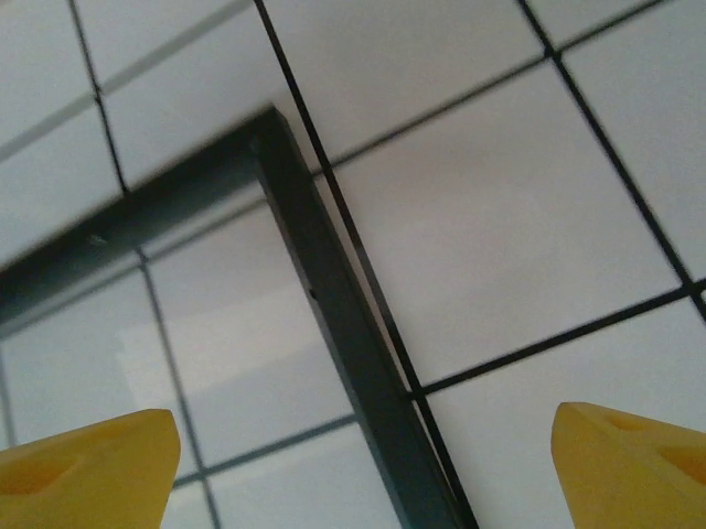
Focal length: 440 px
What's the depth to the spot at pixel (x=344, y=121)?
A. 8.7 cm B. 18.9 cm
B
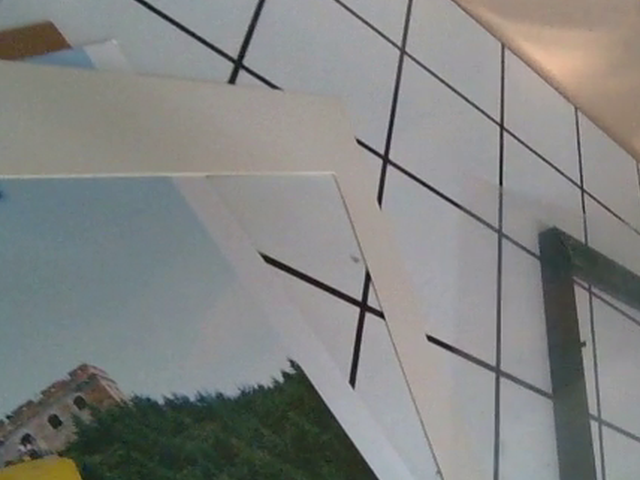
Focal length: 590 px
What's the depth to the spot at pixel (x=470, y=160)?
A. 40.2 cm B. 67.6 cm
A
